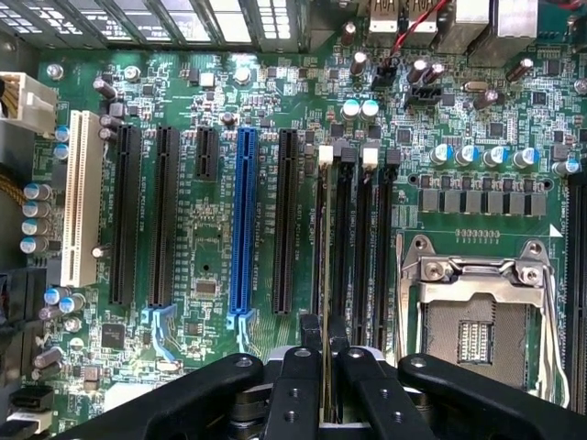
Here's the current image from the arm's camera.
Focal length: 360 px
point [308, 76] z-depth (centimeters) = 18.5
measured distance point [462, 199] to point [491, 152] (centimeters) = 2.6
relative depth point [393, 291] wrt point [346, 369] (centimeters) = 7.4
camera-to-point [462, 199] distance (centimeters) = 17.6
point [526, 164] depth value (centimeters) = 17.3
point [491, 152] z-depth (centimeters) = 17.2
